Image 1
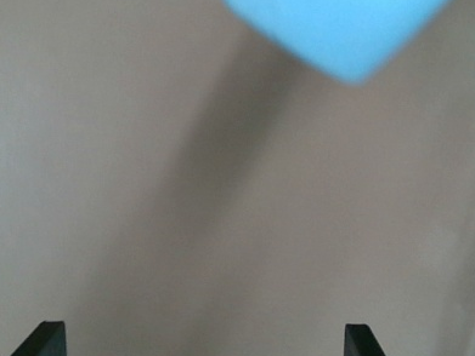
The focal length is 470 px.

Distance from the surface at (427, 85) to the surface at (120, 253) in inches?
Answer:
19.2 in
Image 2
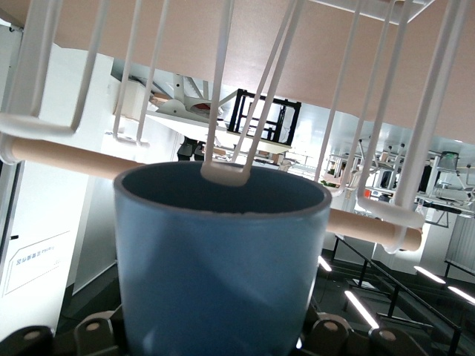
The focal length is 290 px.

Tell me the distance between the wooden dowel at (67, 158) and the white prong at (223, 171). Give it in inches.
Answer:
3.8 in
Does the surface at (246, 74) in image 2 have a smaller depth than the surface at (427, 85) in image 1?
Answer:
yes
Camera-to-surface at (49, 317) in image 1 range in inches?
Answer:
19.0 in
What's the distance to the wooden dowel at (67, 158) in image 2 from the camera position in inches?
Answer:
6.1 in
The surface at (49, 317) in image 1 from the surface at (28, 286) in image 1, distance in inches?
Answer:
1.5 in
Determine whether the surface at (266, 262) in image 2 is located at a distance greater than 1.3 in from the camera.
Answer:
yes
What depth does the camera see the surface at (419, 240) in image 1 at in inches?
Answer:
26.2 in
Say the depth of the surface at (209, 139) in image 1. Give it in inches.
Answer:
21.7 in
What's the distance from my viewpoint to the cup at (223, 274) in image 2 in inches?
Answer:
2.9 in
